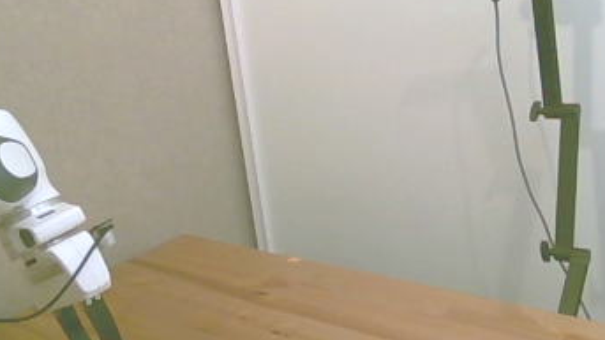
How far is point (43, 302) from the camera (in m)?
0.90
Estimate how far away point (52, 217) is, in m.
0.80
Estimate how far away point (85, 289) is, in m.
0.78
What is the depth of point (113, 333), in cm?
82.8
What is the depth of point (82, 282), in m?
0.78
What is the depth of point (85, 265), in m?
0.79
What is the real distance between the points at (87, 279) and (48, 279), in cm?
9.8
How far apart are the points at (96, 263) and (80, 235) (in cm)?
3.8
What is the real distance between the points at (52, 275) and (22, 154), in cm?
15.4
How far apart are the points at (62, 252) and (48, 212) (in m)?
0.07
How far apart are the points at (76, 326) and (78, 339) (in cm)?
1.6
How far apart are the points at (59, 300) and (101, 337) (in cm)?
7.9
